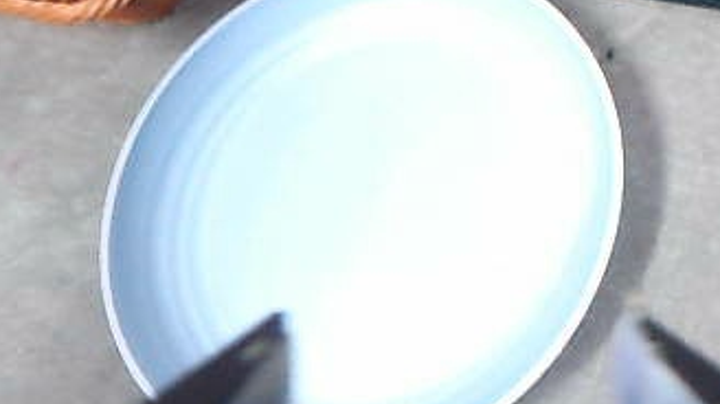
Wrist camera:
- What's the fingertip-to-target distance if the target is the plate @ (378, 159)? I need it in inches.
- 9.9 in
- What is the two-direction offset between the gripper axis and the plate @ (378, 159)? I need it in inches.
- left 1.2 in, then down 2.8 in
